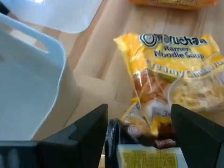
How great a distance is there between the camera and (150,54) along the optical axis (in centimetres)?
15.7

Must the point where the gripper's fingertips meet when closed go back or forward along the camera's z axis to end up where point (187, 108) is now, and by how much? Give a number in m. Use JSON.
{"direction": "forward", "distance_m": 0.028}

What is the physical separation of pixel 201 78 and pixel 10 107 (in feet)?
0.724

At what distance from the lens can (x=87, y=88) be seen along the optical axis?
197mm

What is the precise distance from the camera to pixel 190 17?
0.767 ft

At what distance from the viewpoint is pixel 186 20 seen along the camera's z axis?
23.1 centimetres

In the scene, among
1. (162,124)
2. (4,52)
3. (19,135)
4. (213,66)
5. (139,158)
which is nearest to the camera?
(139,158)

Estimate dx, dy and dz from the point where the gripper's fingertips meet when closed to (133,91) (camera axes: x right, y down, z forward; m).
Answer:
(0.006, -0.010, 0.084)

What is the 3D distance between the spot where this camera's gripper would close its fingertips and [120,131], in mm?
23

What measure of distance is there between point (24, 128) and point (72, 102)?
0.064 metres

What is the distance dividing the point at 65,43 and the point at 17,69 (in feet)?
0.235

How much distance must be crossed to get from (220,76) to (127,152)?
12.7cm

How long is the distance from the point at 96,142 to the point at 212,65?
0.147 m

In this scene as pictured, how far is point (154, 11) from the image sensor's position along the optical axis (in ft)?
0.796

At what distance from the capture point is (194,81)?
0.145 m

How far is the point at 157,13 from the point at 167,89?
0.159 m

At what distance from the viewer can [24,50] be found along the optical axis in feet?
0.597

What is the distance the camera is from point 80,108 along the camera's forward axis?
18.8cm

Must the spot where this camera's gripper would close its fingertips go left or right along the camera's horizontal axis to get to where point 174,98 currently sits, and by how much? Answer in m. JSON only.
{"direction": "right", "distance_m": 0.037}

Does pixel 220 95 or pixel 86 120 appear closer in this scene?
pixel 86 120

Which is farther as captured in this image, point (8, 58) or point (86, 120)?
point (8, 58)

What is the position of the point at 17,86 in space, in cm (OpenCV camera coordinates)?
(-11.9, 0.4, 20.3)

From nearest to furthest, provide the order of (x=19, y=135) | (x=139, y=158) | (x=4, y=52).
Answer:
(x=139, y=158) → (x=19, y=135) → (x=4, y=52)

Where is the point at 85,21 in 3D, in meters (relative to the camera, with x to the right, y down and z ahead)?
(-0.040, -0.098, 0.241)

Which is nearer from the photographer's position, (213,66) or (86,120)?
(86,120)

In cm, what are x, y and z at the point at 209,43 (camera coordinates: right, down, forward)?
(11.7, -4.9, 16.9)

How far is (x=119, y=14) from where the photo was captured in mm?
244
